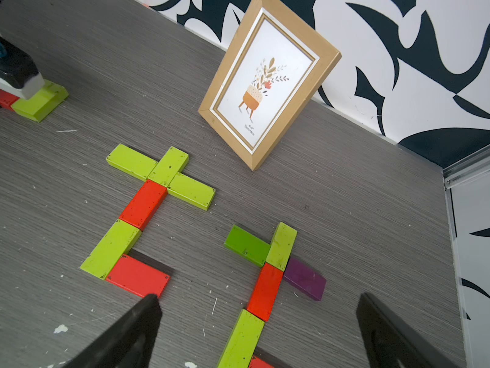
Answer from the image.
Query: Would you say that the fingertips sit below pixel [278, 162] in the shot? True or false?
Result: true
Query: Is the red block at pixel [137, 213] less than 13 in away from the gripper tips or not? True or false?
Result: true
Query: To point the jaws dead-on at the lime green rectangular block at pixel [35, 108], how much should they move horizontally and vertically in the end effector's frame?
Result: left by 12.6 in; up by 2.0 in
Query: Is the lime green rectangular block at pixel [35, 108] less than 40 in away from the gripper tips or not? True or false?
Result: true
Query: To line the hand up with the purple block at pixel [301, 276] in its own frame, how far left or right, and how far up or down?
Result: right by 2.0 in; down by 5.5 in
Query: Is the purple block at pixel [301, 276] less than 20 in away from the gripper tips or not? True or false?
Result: true
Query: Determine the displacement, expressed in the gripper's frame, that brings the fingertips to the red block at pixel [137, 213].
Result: left by 6.3 in; down by 2.3 in; forward by 6.0 in
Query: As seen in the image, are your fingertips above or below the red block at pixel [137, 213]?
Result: below
